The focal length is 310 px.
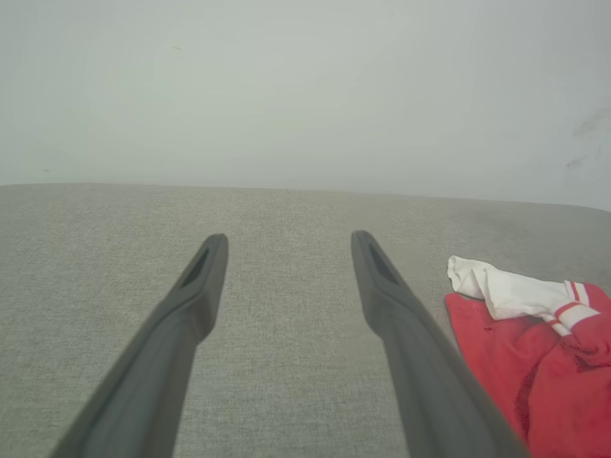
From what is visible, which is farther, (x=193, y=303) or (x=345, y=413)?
(x=345, y=413)

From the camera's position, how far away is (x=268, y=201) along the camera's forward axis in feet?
1.40

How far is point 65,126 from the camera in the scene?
0.54 meters

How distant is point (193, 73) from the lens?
0.52 m

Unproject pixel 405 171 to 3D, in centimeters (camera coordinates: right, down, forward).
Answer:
(21.5, -12.5, 66.7)

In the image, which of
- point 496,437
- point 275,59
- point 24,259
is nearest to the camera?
point 496,437

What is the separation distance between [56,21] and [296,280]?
55.4 centimetres

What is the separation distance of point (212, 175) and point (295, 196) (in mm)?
254

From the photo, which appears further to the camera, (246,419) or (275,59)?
(275,59)

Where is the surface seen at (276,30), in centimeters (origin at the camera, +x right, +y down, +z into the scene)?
(-4.8, -32.5, 49.4)

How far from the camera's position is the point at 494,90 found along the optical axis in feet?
1.92

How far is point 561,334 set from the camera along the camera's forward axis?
0.22 metres

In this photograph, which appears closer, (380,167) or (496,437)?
(496,437)

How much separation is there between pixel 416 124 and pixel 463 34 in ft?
0.55

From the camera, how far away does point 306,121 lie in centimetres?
58.3

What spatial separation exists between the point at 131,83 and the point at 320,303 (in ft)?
1.65

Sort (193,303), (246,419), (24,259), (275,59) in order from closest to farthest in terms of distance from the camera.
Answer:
(193,303)
(246,419)
(24,259)
(275,59)

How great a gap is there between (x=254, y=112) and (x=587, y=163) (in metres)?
0.77

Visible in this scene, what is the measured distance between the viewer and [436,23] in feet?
1.68

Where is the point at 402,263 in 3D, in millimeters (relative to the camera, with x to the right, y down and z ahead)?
(102, 36, 329)

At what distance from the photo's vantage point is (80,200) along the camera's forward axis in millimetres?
390

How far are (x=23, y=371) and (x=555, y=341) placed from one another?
1.208ft

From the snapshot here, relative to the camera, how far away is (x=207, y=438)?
185mm
